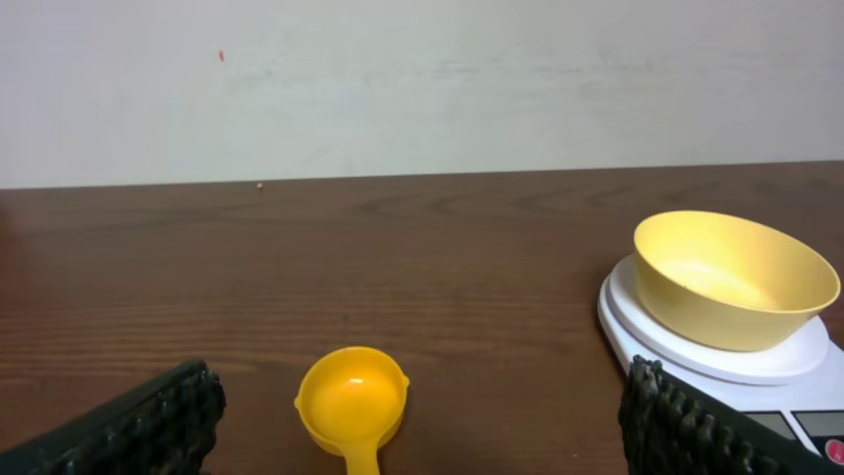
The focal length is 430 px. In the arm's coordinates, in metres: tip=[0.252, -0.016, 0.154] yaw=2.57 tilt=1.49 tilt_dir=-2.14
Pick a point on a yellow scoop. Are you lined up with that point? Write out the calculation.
Yellow scoop: pixel (352, 391)
Where the gripper would land if it went straight down: below the picture
Gap right in the picture ≈ -0.048 m
Gap up in the picture ≈ 0.126 m
Picture right, in the arm's axes = (cos(yaw), sin(yaw)) = (cos(2.57), sin(2.57)) = (-0.841, 0.541)
Picture up, in the arm's axes = (-sin(yaw), cos(yaw)) = (-0.541, -0.841)
Move = gap right × picture right + gap up × picture up = -0.048 × (-0.841, 0.541) + 0.126 × (-0.541, -0.841) = (-0.028, -0.132) m
Goal = tip + move = (0.252, -0.016) + (-0.028, -0.132) = (0.224, -0.148) m
Length of the move = √((-0.028)² + (-0.132)²) = 0.135 m
Lined up (within 0.02 m)? 0.135 ≥ 0.02, so no
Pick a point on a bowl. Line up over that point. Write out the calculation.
Bowl: pixel (733, 283)
Where the gripper would land if it went straight down: below the picture
Gap right in the picture ≈ 0.235 m
Gap up in the picture ≈ 0.196 m
Picture right, in the arm's axes = (cos(yaw), sin(yaw)) = (cos(2.57), sin(2.57)) = (-0.841, 0.541)
Picture up, in the arm's axes = (-sin(yaw), cos(yaw)) = (-0.541, -0.841)
Move = gap right × picture right + gap up × picture up = 0.235 × (-0.841, 0.541) + 0.196 × (-0.541, -0.841) = (-0.304, -0.038) m
Goal = tip + move = (0.252, -0.016) + (-0.304, -0.038) = (-0.052, -0.054) m
Length of the move = √((-0.304)² + (-0.038)²) = 0.306 m
Lined up already (within 0.02 m)? 0.306 ≥ 0.02, so no
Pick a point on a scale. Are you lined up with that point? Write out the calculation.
Scale: pixel (778, 383)
Where the gripper would land if it went straight down: below the picture
Gap right in the picture ≈ 0.221 m
Gap up in the picture ≈ 0.117 m
Picture right, in the arm's axes = (cos(yaw), sin(yaw)) = (cos(2.57), sin(2.57)) = (-0.841, 0.541)
Picture up, in the arm's axes = (-sin(yaw), cos(yaw)) = (-0.541, -0.841)
Move = gap right × picture right + gap up × picture up = 0.221 × (-0.841, 0.541) + 0.117 × (-0.541, -0.841) = (-0.249, 0.021) m
Goal = tip + move = (0.252, -0.016) + (-0.249, 0.021) = (0.003, 0.005) m
Length of the move = √((-0.249)² + 0.021²) = 0.250 m
Lined up (within 0.02 m)? 0.250 ≥ 0.02, so no
